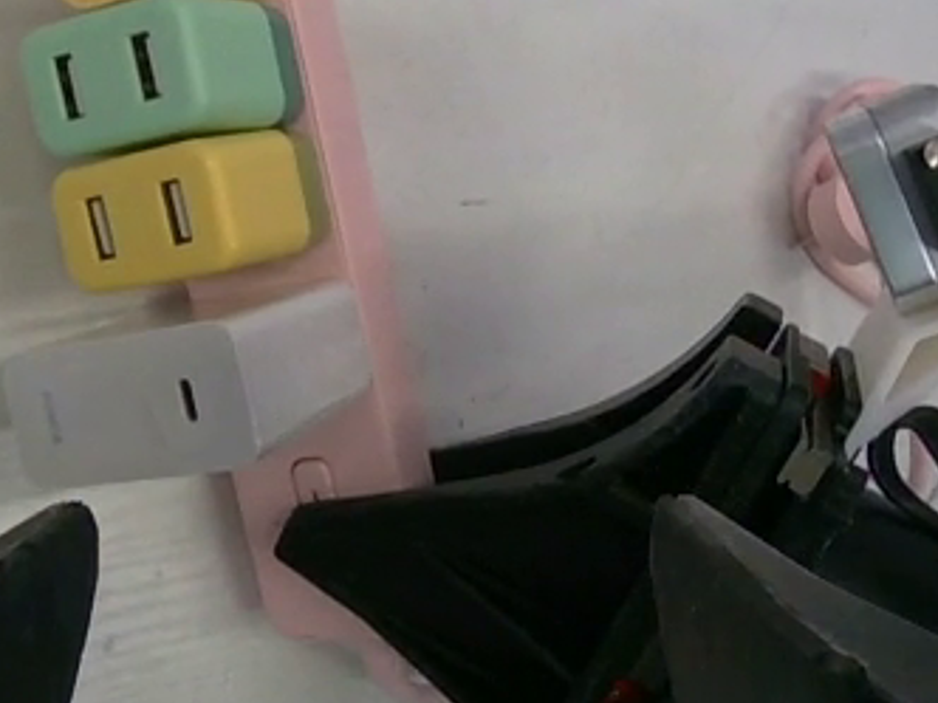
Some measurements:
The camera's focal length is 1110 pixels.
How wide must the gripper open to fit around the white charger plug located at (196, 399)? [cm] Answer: 2.8 cm
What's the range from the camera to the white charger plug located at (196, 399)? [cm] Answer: 20.5 cm
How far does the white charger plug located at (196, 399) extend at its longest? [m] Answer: 0.075 m
